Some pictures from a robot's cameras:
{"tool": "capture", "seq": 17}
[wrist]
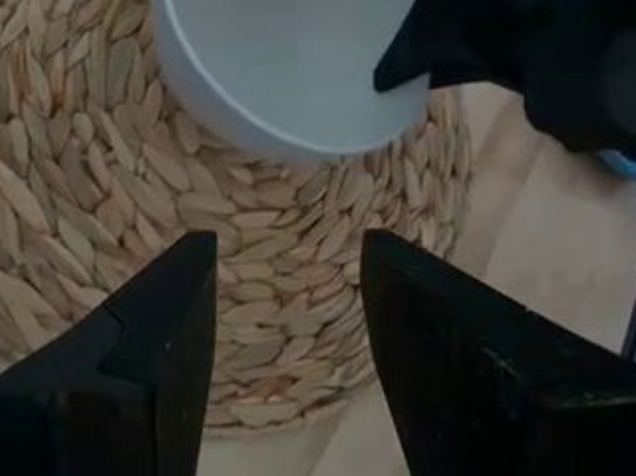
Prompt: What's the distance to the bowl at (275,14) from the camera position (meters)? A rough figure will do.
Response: Approximately 0.36 meters.

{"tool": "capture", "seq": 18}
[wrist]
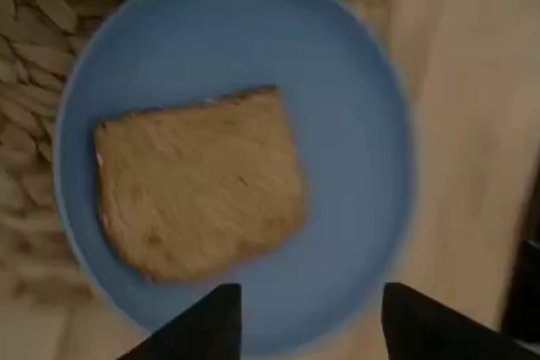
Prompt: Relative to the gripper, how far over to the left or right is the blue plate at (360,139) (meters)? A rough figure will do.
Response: Right 0.04 meters.

